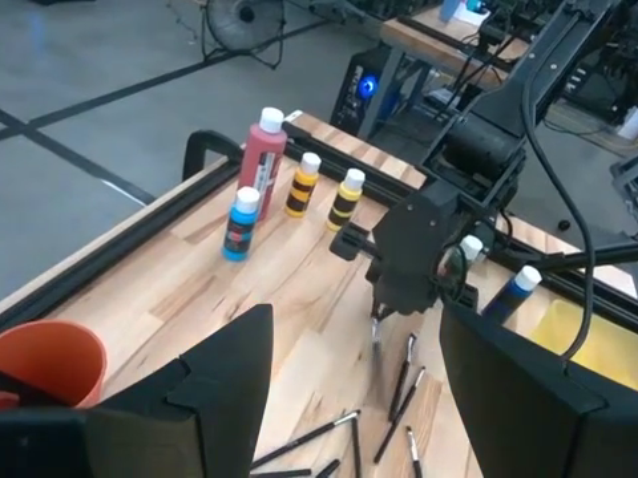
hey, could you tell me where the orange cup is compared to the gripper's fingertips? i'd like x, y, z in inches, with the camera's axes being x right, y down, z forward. [-8.7, 2.5, 8.4]
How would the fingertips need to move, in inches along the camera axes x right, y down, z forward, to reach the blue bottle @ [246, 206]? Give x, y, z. [-4.2, -2.5, 15.8]
